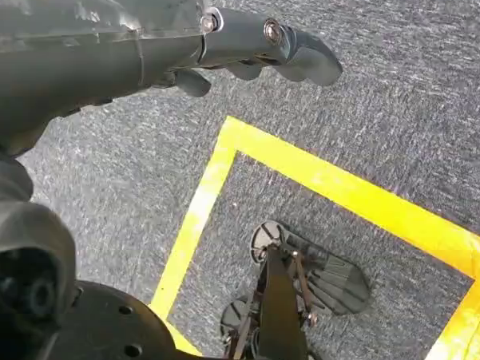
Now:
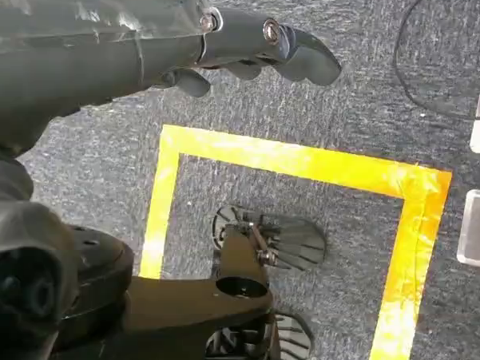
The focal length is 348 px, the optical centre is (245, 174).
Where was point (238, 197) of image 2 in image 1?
[287, 215]
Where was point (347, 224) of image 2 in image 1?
[398, 283]
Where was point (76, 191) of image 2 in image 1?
[127, 156]
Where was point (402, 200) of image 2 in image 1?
[471, 280]
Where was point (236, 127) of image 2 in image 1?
[303, 141]
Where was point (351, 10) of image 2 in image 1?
[476, 46]
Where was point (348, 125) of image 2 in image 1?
[432, 178]
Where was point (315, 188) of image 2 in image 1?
[374, 234]
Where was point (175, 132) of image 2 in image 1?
[237, 127]
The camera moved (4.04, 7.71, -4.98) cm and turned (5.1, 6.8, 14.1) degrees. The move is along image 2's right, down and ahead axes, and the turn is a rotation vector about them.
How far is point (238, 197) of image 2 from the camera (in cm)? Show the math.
Same point in image 1: (287, 215)
Lens distortion: small
Corrected for the turn = (287, 215) rotated by (-5.1, -6.8, -14.1) degrees = (259, 240)
Shift in y = 240 - 197 = 43 px
Pixels from centre = 240 - 174 = 66 px
Depth = (focal length · move down - pixels from centre · move ahead) / shift = (348 · 7.71 - 66 · (-4.98)) / 43 = (2683.08 - (-328.68)) / 43 = 3011.76 / 43 = 70.0 cm
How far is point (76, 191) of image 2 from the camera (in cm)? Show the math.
Same point in image 1: (127, 156)
Lens distortion: small
Corrected for the turn = (127, 156) rotated by (-5.1, -6.8, -14.1) degrees = (82, 223)
Shift in y = 223 - 191 = 32 px
Pixels from centre = 223 - 174 = 49 px
Depth = (focal length · move down - pixels from centre · move ahead) / shift = (348 · 7.71 - 49 · (-4.98)) / 32 = (2683.08 - (-244.02)) / 32 = 2927.1 / 32 = 91.5 cm
